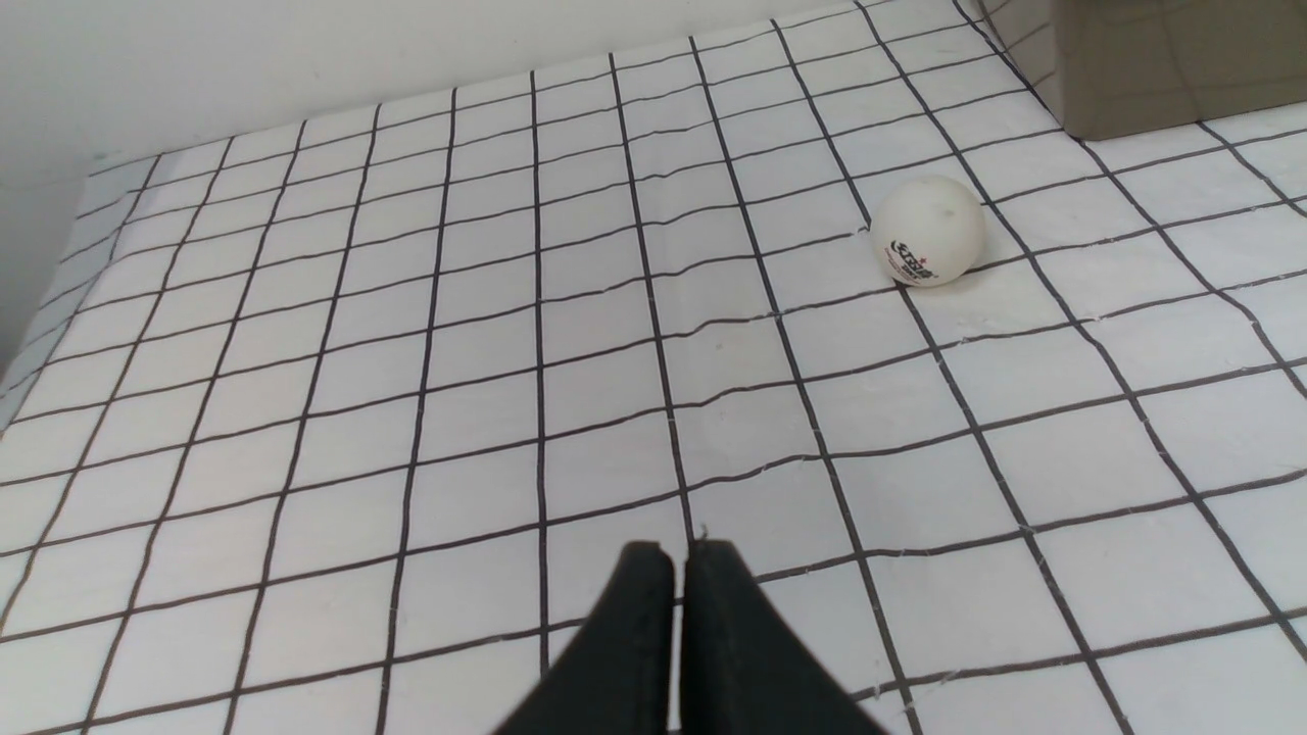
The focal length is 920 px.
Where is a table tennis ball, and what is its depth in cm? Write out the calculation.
Location: (927, 226)
Edge pixels: (907, 183), (949, 279)
Span in pixels = sqrt((949 - 907)^2 + (279 - 183)^2) = 105 px
Actual span ≈ 3.7 cm
Distance = focal length * actual span / span in pixels = 920 * 3.7 / 105 = 32.4 cm
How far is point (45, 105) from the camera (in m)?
0.538
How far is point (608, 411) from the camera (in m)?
0.326
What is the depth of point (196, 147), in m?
0.554
